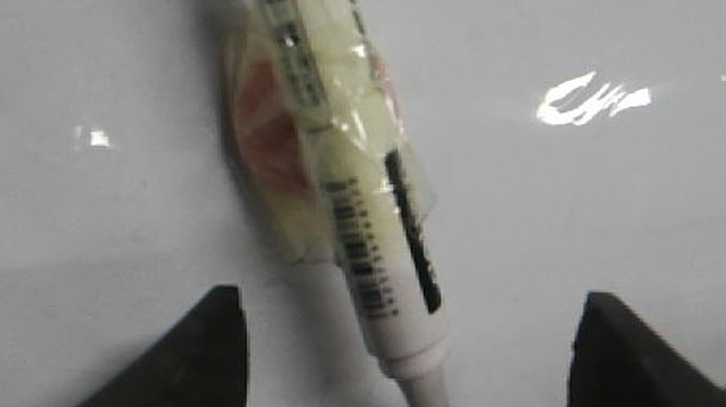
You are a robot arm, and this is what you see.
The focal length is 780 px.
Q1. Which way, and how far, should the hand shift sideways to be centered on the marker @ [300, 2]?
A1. 1.7 cm left.

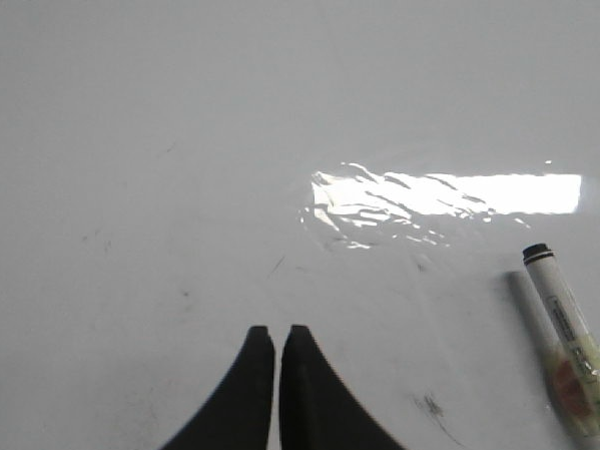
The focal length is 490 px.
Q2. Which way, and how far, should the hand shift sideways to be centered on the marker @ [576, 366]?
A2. 15.3 cm right.

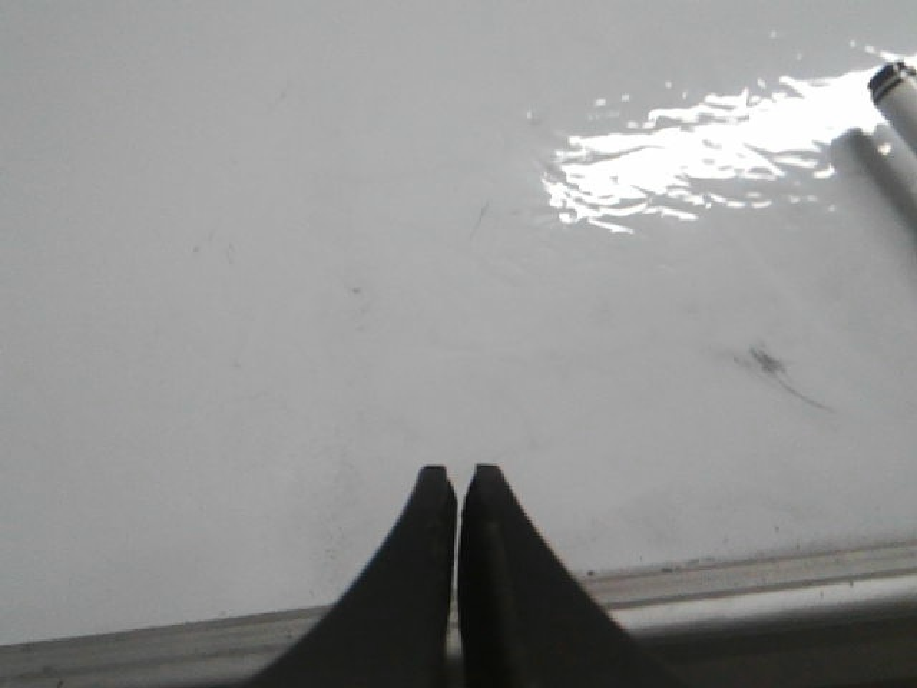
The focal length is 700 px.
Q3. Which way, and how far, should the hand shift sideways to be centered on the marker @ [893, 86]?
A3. 14.7 cm right.

